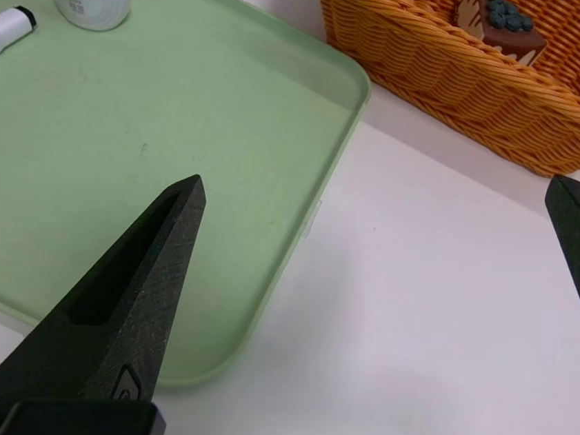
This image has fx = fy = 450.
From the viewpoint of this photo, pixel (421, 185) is 31.6 cm away.
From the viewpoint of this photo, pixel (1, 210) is 24.1 cm away.
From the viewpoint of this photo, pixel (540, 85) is 26.2 cm away.
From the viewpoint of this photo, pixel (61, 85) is 28.6 cm away.
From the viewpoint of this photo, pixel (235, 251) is 25.7 cm away.
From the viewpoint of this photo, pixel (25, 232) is 23.8 cm away.
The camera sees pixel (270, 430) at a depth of 21.7 cm.
